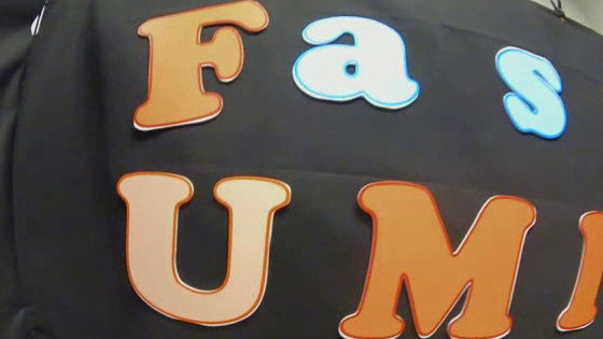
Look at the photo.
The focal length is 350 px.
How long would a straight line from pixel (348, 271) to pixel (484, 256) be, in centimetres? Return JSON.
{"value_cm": 26.7}

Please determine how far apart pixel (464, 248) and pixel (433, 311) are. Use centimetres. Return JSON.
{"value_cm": 14.2}

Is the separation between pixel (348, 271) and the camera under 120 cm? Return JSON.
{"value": true}

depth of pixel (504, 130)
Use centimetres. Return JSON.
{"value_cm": 62.8}

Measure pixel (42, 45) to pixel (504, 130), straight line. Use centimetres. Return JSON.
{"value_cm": 109.3}

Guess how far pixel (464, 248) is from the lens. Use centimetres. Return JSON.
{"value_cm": 57.1}

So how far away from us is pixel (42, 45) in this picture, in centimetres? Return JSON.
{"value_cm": 65.3}

